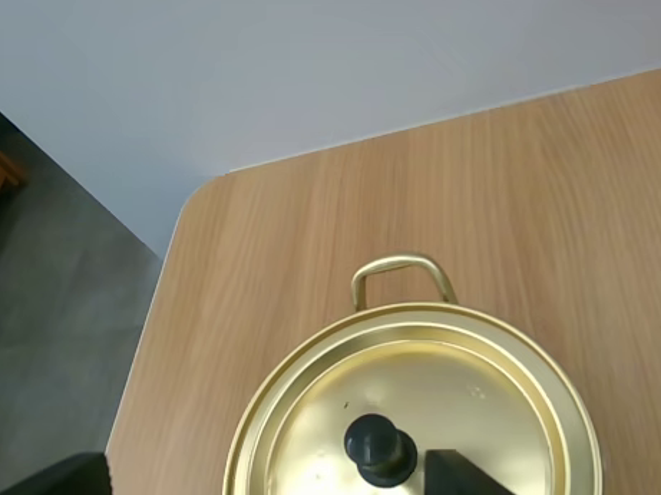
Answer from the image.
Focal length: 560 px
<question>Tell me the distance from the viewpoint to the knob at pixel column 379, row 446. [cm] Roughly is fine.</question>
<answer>23 centimeters</answer>
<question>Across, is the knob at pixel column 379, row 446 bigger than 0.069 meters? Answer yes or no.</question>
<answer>no</answer>
